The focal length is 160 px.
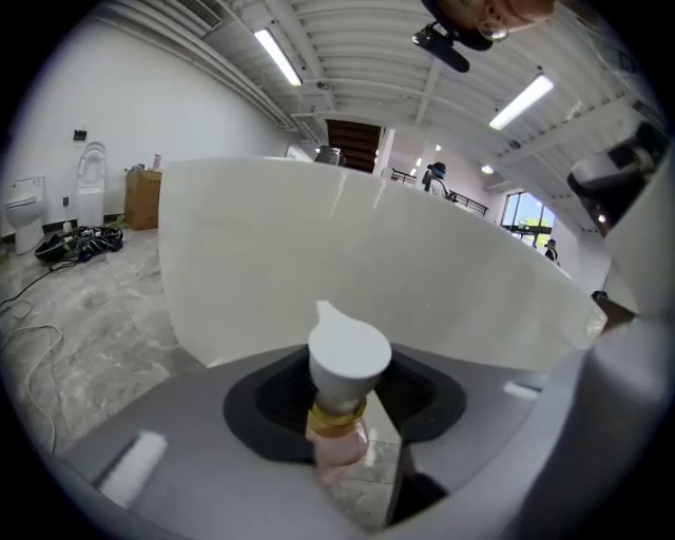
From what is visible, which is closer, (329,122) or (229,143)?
(229,143)

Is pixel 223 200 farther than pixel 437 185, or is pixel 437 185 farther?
pixel 437 185

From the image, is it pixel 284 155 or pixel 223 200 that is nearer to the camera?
pixel 223 200

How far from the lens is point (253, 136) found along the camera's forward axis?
2586 millimetres

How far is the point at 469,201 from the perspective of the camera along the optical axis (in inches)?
268.08

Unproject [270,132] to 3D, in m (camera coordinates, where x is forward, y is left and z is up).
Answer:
(2.936, 1.718, 3.331)

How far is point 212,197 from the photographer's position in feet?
1.499

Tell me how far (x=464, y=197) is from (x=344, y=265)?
9.510 metres

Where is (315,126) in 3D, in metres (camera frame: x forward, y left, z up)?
(3.152, 0.647, 3.614)

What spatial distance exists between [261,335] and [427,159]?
11.690 ft

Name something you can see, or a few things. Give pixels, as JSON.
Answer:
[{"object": "toilet", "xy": [25, 211]}, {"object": "bottle", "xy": [348, 364]}]

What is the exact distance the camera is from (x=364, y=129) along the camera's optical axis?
9.361 feet

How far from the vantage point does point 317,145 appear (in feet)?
13.186

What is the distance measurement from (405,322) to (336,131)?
4302mm

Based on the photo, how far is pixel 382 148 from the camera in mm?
2740

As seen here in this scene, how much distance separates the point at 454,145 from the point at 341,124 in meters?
2.440

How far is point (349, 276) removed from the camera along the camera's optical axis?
507 mm

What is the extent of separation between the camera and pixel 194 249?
0.489 metres
